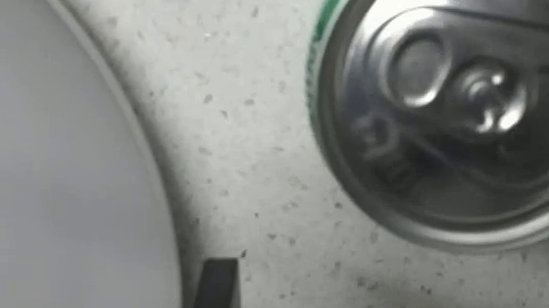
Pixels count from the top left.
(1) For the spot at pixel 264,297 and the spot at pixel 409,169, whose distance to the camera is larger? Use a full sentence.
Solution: Out of the spot at pixel 264,297 and the spot at pixel 409,169, the one further from the camera is the spot at pixel 264,297.
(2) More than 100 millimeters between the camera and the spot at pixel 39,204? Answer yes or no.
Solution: yes
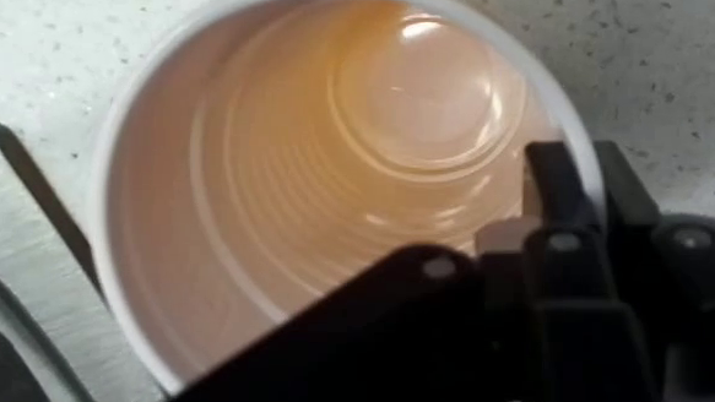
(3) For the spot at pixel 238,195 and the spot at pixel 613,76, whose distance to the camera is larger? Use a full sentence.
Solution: Out of the spot at pixel 238,195 and the spot at pixel 613,76, the one further from the camera is the spot at pixel 613,76.
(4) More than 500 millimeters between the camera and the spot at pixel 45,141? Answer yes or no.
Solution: no
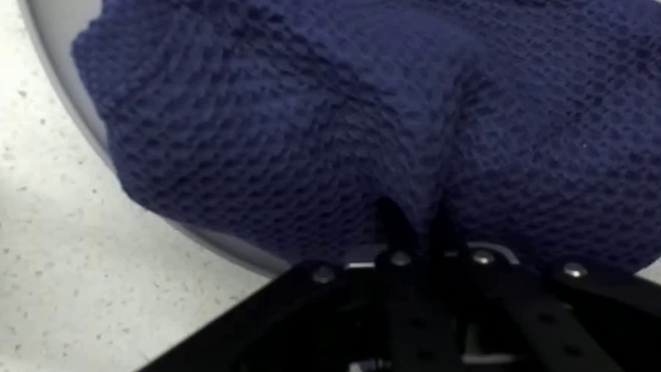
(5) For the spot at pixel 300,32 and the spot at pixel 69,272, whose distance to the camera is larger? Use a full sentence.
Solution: Out of the spot at pixel 300,32 and the spot at pixel 69,272, the one further from the camera is the spot at pixel 69,272.
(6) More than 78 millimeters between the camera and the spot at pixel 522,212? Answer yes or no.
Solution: yes
